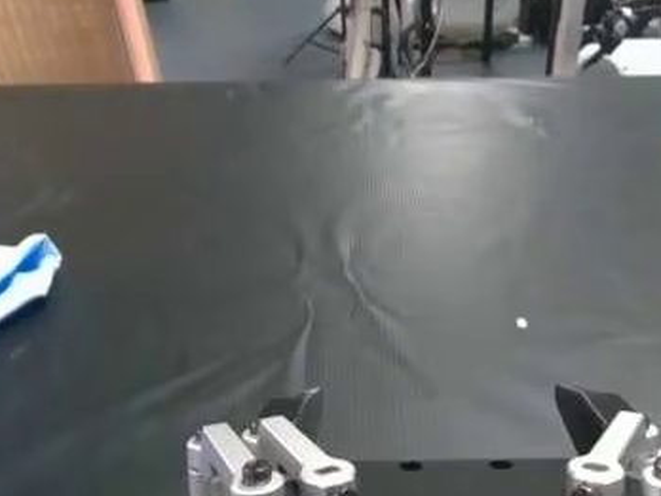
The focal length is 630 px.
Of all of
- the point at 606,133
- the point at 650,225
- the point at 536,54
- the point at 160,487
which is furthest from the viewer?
the point at 536,54

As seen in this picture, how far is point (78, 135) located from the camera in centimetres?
55.5

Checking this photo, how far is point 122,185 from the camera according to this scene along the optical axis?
0.47 m

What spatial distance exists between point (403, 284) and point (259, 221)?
116 mm

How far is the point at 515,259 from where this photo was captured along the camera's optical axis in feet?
1.18

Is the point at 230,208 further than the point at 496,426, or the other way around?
the point at 230,208

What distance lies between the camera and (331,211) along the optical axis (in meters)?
0.42

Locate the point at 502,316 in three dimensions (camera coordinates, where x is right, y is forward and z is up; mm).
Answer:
(90, 318, -36)

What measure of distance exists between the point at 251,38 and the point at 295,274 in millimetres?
3834

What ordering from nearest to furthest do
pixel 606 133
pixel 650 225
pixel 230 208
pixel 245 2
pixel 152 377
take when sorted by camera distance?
1. pixel 152 377
2. pixel 650 225
3. pixel 230 208
4. pixel 606 133
5. pixel 245 2

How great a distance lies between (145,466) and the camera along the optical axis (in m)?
0.26

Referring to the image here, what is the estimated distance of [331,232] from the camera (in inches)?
15.72

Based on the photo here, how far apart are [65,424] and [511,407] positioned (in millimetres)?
194

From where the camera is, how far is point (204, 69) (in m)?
3.49

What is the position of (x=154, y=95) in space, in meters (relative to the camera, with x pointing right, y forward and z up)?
(-0.165, 0.627, 0.145)

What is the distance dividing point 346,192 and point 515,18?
12.679 feet

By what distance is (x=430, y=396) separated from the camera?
0.910 feet

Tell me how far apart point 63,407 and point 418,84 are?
0.45 metres

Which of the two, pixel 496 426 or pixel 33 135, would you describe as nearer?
pixel 496 426

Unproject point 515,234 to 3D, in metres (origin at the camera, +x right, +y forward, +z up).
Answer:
(0.117, 0.382, 0.008)

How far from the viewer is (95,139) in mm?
549

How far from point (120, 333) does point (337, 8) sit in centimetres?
380.6

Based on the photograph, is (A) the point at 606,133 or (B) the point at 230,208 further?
(A) the point at 606,133
